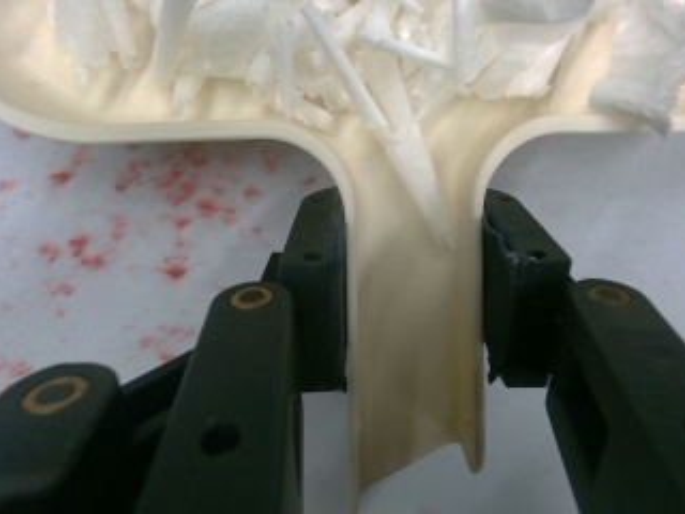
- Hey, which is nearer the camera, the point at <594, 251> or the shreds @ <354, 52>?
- the shreds @ <354, 52>
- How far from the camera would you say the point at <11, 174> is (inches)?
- 4.2 in
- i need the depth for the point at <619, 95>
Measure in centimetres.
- 7.8 cm
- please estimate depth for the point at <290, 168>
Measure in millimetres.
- 105 mm
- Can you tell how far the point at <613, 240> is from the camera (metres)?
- 0.108 m
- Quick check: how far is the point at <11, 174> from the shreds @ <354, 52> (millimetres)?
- 80 mm
